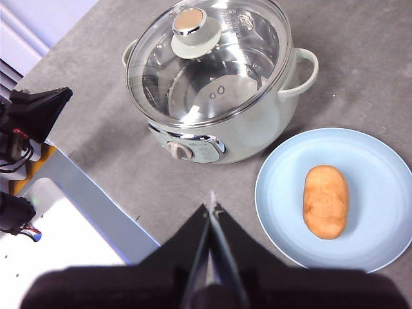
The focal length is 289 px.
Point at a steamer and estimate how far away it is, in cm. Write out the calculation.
Position in the image: (257, 138)
Opposite edges: (148, 127), (290, 25)
Size in pixels = sqrt((290 - 148)**2 + (127 - 25)**2) = 175 px
Real size ~ 23.0 cm
Distance = focal length * real size / size in pixels = 289 * 23.0 / 175 = 38.0 cm
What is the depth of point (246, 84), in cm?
50.2
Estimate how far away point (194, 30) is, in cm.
35.4
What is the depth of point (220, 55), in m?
0.50
